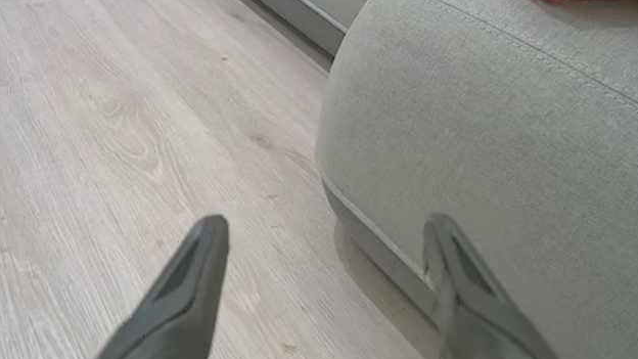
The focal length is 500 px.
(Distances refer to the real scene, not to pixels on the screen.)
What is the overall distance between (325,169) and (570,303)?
0.276 metres

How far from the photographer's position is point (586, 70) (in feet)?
1.080

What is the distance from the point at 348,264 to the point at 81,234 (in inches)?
12.51

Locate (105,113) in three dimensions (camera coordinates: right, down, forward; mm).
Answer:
(-327, -103, 770)

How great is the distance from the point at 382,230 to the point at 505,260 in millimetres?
136

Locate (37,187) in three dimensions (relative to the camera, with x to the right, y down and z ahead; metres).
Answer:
(-0.355, 0.009, 0.636)

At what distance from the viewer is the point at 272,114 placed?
2.721ft

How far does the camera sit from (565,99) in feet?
1.082

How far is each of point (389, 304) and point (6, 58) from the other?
74.1 cm

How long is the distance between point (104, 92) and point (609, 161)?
741mm

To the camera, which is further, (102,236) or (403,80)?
(102,236)

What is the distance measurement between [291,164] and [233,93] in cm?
20.0

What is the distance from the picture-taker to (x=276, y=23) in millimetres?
1084

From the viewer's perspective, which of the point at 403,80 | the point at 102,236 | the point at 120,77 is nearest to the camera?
the point at 403,80

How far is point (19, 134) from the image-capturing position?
705 millimetres

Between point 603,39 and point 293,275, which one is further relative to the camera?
point 293,275

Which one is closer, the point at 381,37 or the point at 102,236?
the point at 381,37

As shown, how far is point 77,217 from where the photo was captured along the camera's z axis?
2.004 ft

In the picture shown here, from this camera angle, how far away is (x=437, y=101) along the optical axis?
0.400 meters

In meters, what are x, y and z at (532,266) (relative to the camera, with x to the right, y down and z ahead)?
(0.158, 0.064, 0.364)

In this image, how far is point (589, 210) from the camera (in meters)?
0.321

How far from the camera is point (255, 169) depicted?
72.2 cm

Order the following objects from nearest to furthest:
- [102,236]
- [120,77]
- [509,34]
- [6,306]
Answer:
[509,34] → [6,306] → [102,236] → [120,77]
